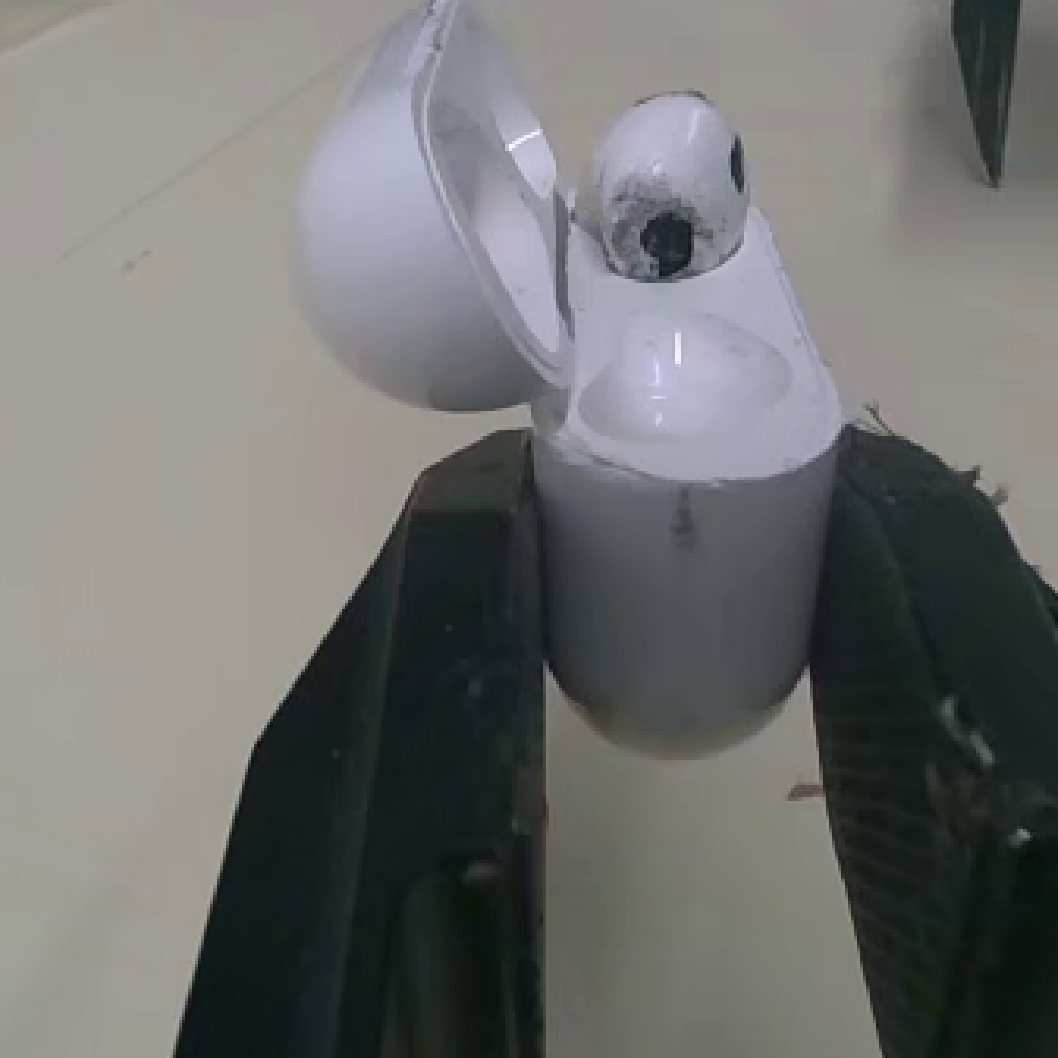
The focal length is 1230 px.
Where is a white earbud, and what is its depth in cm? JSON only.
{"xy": [670, 155], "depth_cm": 8.7}
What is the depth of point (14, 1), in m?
0.532
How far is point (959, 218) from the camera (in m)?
0.305
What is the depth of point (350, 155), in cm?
8.0
